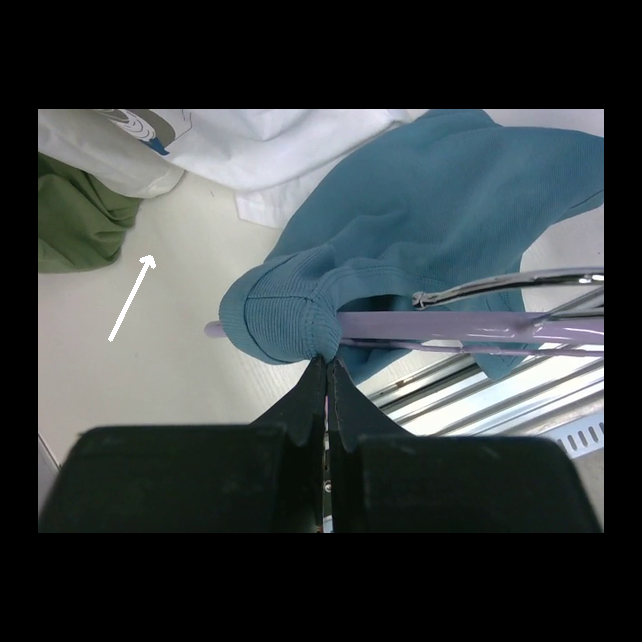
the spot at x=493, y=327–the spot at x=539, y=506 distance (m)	0.11
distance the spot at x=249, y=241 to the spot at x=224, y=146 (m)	0.10
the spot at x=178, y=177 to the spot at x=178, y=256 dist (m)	0.08
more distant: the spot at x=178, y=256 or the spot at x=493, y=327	spot at x=178, y=256
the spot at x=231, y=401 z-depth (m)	0.40
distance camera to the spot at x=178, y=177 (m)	0.36
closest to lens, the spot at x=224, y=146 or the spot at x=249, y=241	spot at x=224, y=146
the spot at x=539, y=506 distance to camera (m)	0.03
